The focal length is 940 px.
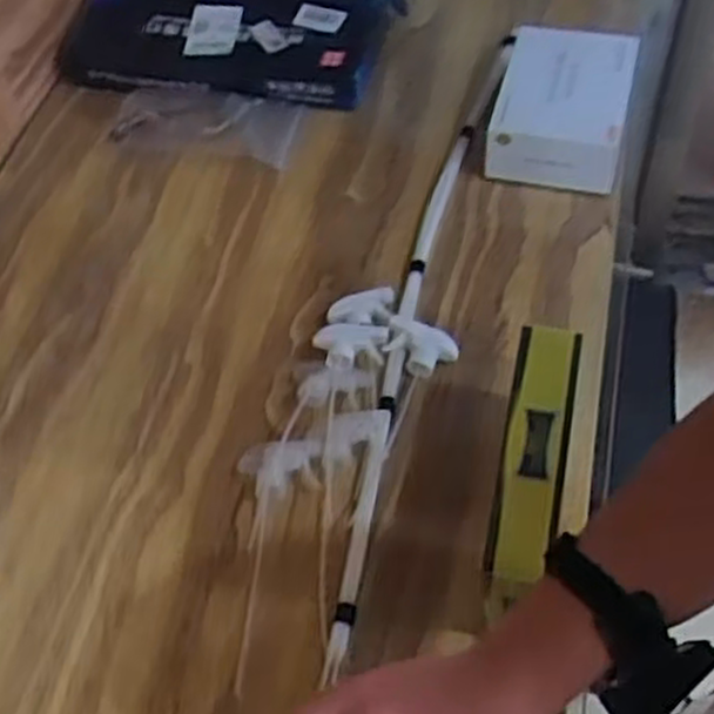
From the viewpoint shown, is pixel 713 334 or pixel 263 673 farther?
pixel 713 334

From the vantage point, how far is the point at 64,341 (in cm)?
130.2

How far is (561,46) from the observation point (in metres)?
1.295

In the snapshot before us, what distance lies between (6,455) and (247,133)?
550 millimetres

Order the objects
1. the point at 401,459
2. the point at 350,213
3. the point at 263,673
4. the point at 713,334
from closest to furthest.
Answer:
the point at 263,673, the point at 401,459, the point at 350,213, the point at 713,334

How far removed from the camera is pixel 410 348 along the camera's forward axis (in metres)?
1.096

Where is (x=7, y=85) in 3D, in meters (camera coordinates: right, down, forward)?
(-0.517, -0.402, 1.393)

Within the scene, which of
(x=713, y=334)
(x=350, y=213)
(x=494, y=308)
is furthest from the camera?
(x=713, y=334)

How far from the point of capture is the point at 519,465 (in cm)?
86.0

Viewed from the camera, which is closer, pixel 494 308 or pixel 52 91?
pixel 494 308

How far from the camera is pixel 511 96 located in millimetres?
1246

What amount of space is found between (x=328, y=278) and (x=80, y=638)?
0.523 meters

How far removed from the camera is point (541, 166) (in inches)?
49.29

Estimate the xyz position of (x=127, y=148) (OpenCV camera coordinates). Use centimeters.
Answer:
(-33.0, -30.0, 135.4)

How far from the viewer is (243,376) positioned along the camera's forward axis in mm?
1131

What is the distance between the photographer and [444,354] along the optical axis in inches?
43.27

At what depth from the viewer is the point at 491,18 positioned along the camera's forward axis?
1537mm

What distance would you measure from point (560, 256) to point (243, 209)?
0.439 metres

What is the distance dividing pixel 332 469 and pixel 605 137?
1.822 ft

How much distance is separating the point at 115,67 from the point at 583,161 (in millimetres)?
721

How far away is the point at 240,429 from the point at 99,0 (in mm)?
781

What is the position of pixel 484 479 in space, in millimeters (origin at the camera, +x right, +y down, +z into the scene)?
(141, 136, 1040)

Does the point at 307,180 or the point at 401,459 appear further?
the point at 307,180
